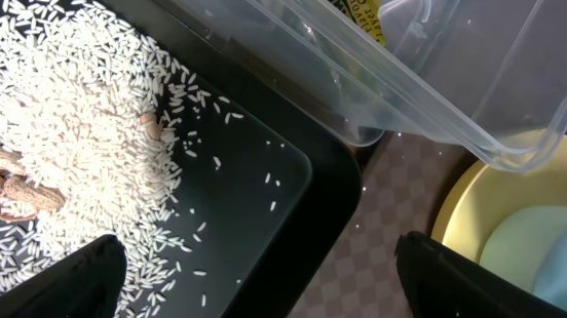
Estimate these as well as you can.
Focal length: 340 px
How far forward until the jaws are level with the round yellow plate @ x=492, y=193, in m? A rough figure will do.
I'd say 0.12 m.

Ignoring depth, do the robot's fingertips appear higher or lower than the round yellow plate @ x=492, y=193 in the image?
In the image, the robot's fingertips appear lower than the round yellow plate @ x=492, y=193.

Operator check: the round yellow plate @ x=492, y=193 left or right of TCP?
Right, no doubt.

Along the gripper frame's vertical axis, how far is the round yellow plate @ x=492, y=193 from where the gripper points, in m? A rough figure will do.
Move the gripper 0.07 m down.

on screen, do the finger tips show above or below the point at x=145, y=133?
The finger tips appear below the point at x=145, y=133 in the shot.

